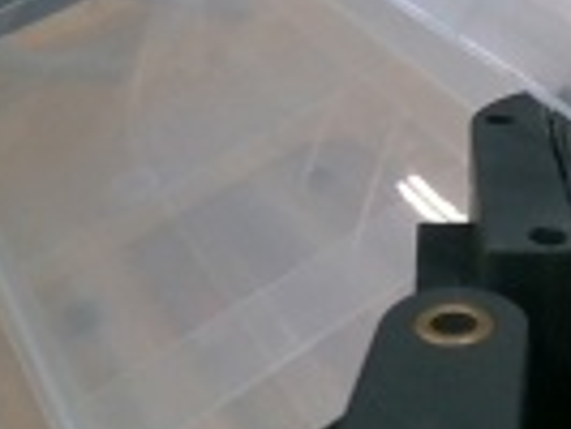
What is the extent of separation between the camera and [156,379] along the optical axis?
38.5cm

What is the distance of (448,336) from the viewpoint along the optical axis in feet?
0.232

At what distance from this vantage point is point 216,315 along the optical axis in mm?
399

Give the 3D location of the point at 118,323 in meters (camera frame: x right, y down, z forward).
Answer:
(-0.066, 0.044, 0.410)

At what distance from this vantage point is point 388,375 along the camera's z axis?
6.6 cm

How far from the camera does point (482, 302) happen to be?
73 mm

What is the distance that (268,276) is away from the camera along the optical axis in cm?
40.6

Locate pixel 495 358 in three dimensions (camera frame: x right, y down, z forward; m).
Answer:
(0.015, 0.010, 0.067)

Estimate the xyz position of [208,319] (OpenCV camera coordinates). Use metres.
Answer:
(-0.029, 0.042, 0.399)

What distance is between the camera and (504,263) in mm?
78

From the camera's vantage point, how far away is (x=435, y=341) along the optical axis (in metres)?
0.070

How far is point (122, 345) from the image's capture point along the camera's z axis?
401 millimetres
